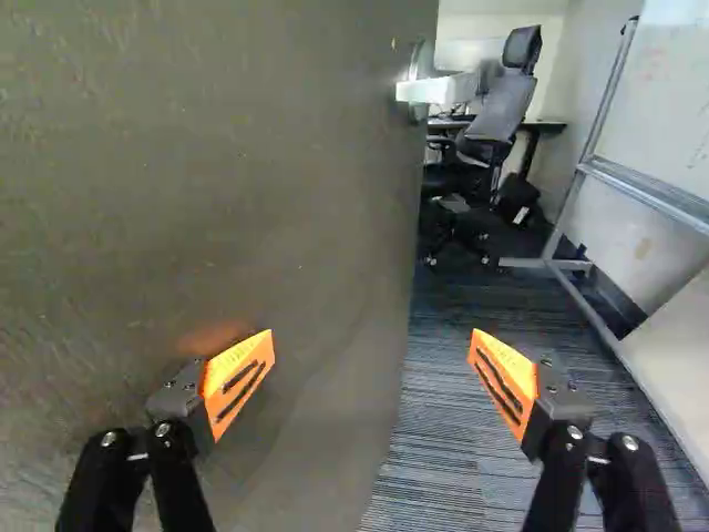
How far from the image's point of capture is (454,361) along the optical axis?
1.15 metres

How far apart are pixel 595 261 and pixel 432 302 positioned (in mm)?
1055

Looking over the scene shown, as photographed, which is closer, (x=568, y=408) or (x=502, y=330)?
(x=568, y=408)

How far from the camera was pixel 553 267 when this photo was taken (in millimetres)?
1539

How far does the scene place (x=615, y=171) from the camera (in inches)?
43.14

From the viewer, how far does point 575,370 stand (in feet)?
3.60

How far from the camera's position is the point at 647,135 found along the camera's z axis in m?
0.94

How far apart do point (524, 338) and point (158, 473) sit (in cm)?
144.0

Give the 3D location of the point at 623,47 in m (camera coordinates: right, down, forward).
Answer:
(1.079, -0.958, 1.034)

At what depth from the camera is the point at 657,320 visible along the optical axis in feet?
3.29

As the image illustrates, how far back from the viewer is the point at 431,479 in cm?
80.3

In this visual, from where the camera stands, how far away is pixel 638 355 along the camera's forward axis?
41.12 inches

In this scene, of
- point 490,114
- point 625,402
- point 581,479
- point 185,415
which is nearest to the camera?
point 581,479

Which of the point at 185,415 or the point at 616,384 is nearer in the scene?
the point at 185,415

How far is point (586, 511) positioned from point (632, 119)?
1.41m

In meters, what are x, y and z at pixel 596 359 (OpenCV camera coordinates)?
(1.017, 0.362, 1.131)

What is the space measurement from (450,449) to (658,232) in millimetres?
1350
